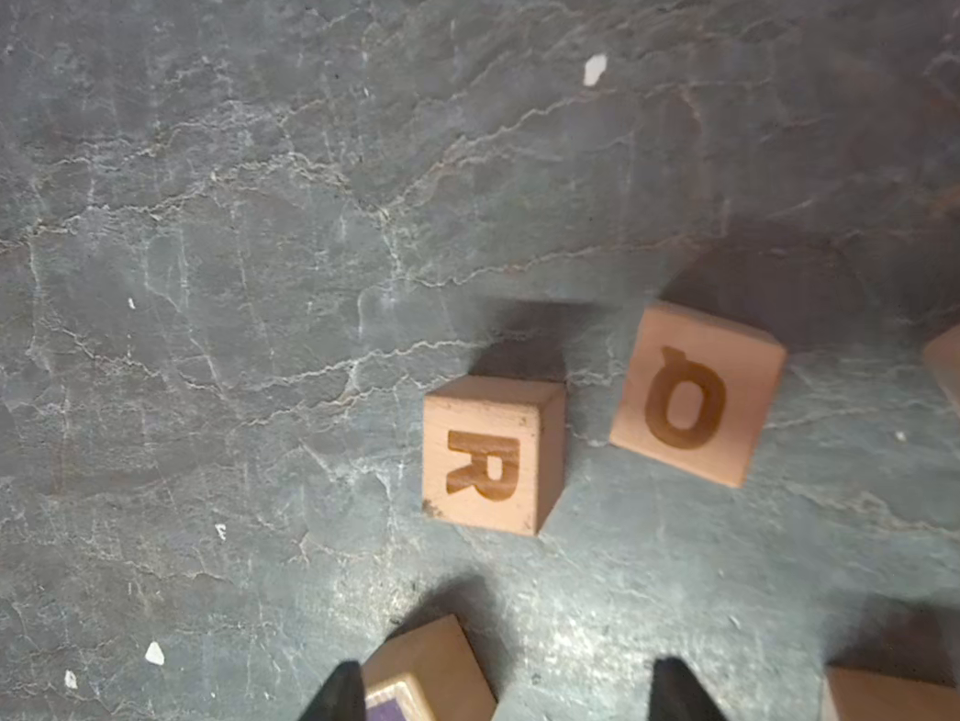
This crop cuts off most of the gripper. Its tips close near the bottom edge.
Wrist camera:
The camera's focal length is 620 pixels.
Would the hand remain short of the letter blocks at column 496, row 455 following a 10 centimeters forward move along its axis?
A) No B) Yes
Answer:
A
